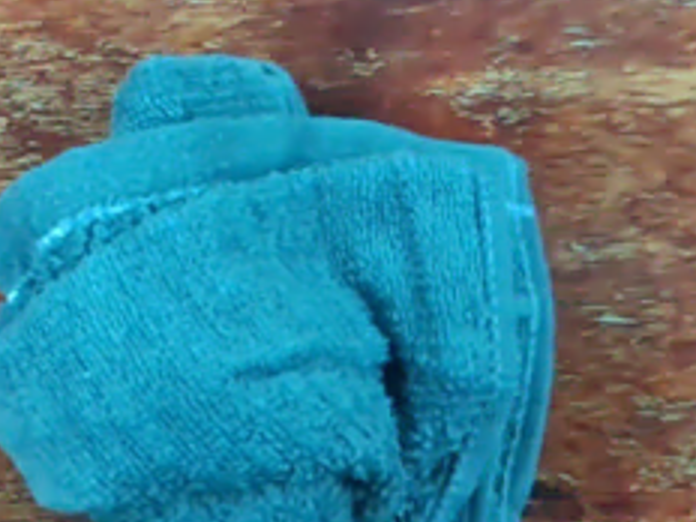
<question>Quick check: how far is the point at (x=556, y=37) from the point at (x=334, y=454) (m)?</question>
<answer>About 0.154 m</answer>
<question>how far away is the point at (x=544, y=484) from the camera in this shot
(Unit: m)</question>
<answer>About 0.295 m</answer>
<question>I want to know how far the point at (x=25, y=112) is from the camera. (Unit: m)</question>
<answer>About 0.297 m</answer>
<question>which is deeper the point at (x=334, y=454) or the point at (x=556, y=37)</question>
<answer>The point at (x=556, y=37)</answer>
<question>Give an estimate of the distance between the point at (x=613, y=499) and the point at (x=25, y=112). (Unit: m)</question>
<answer>About 0.154 m</answer>
